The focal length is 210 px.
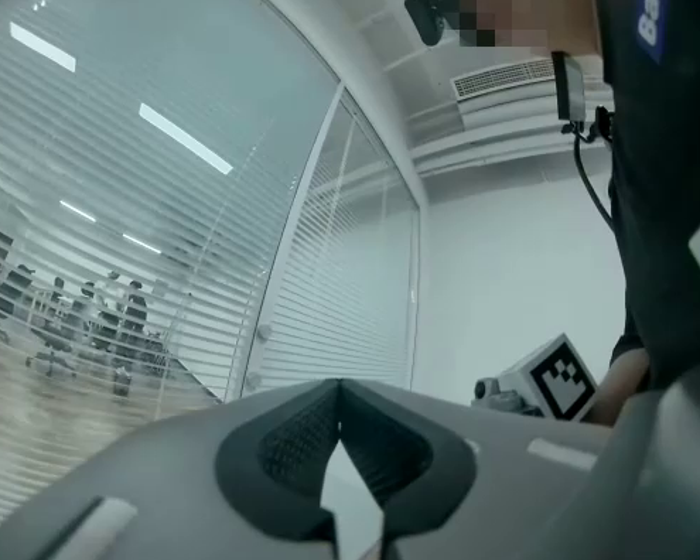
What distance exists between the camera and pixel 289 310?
49.4cm

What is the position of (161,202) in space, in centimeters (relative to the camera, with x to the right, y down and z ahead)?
(-33.2, -13.7, 28.9)

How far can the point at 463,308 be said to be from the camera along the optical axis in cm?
104.3

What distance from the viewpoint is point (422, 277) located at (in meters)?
1.13

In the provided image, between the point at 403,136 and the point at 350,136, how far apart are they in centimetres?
65.5

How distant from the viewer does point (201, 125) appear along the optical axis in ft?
1.08

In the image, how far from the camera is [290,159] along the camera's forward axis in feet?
1.70

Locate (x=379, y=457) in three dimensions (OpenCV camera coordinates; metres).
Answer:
(0.013, 0.075, 0.075)

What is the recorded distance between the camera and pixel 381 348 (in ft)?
2.60

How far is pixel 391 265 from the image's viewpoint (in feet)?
2.95

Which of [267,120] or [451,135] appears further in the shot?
[451,135]

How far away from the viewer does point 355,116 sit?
0.78 m

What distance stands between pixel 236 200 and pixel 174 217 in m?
0.14

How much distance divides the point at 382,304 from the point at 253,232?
1.795 feet

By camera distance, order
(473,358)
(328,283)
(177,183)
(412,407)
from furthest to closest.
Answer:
(473,358) > (328,283) > (177,183) > (412,407)

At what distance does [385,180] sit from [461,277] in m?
0.67

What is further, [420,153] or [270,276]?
[420,153]

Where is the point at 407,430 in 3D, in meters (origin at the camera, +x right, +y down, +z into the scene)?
(0.020, 0.052, 0.063)

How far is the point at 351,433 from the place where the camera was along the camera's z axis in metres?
0.09

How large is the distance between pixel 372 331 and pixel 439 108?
1614 millimetres

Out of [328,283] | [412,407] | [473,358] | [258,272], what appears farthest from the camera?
[473,358]

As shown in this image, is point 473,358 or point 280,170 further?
point 473,358

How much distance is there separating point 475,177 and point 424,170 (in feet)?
1.45
